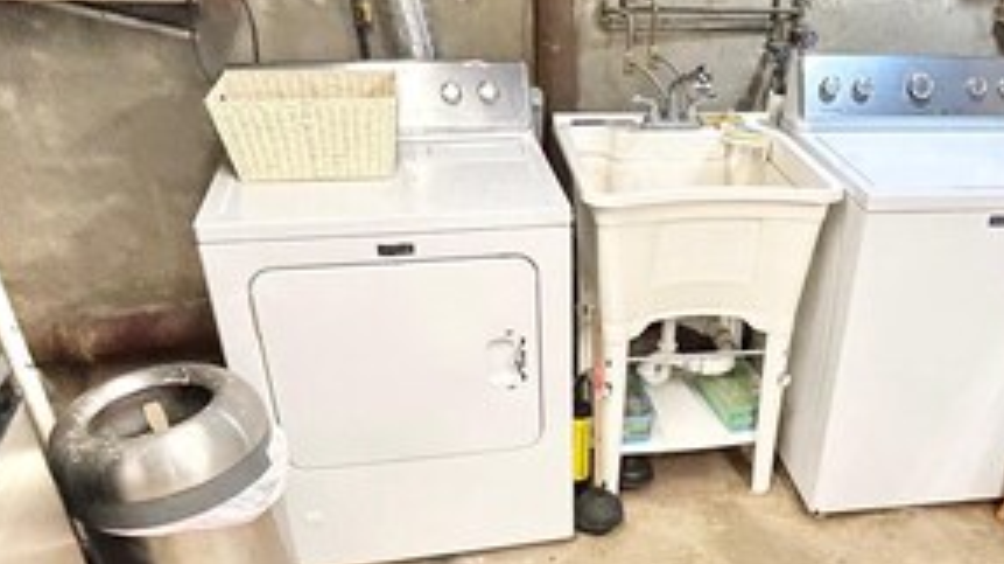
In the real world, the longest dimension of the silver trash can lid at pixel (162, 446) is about 36 cm.
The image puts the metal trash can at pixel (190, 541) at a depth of 176 cm.
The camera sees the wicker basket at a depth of 202 cm.
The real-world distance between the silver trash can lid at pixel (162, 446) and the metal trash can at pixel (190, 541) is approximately 17 cm.
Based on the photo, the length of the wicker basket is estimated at 36 cm.
